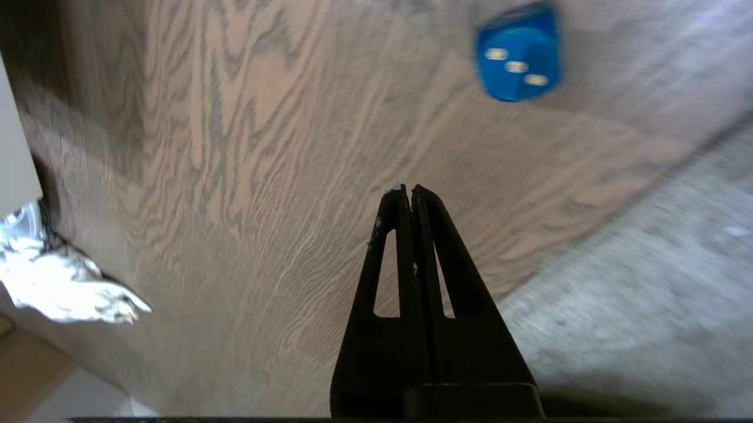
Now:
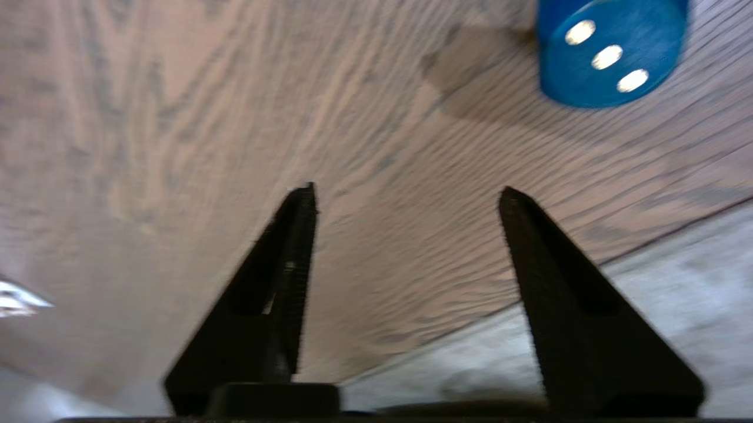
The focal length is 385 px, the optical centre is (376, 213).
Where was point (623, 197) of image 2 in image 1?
[583, 175]
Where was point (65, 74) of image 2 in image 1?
[193, 114]
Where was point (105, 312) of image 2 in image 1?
[192, 315]
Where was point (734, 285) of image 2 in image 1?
[697, 249]
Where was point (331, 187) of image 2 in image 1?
[368, 184]
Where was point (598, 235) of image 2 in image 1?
[574, 209]
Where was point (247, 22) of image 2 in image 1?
[310, 69]
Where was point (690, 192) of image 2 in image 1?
[632, 166]
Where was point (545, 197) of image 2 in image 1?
[525, 179]
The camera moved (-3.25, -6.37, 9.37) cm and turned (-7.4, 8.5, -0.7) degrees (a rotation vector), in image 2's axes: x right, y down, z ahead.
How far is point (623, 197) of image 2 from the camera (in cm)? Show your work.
Match in image 1: (583, 175)
Lens distortion: small
Corrected for the turn = (583, 175) rotated by (7.4, -8.5, 0.7) degrees = (518, 130)
Shift in x = 518 - 623 = -105 px
Pixels from centre = 518 - 376 = 142 px
Depth = (focal length × move right - pixels from centre × move ahead) / shift = (385 × (-3.25) - 142 × 9.37) / (-105) = (-1251.25 - 1330.54) / (-105) = -2581.79 / (-105) = 24.6 cm
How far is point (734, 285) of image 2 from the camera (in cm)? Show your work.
Match in image 1: (697, 249)
Lens distortion: small
Corrected for the turn = (697, 249) rotated by (7.4, -8.5, 0.7) degrees = (609, 201)
Shift in x = 609 - 734 = -125 px
Pixels from centre = 609 - 376 = 233 px
Depth = (focal length × move right - pixels from centre × move ahead) / shift = (385 × (-3.25) - 233 × 9.37) / (-125) = (-1251.25 - 2183.21) / (-125) = -3434.46 / (-125) = 27.5 cm
